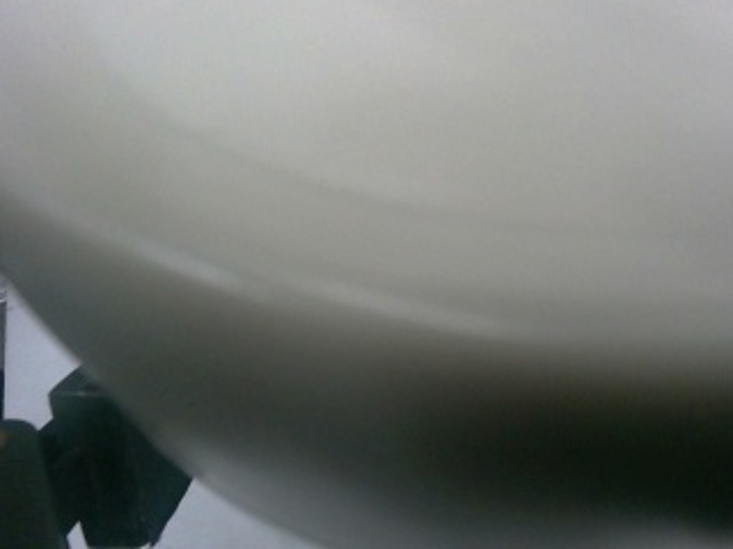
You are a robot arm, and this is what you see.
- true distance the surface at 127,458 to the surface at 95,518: 0.3 inches
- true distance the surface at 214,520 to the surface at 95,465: 4.8 inches
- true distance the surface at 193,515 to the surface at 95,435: 4.9 inches
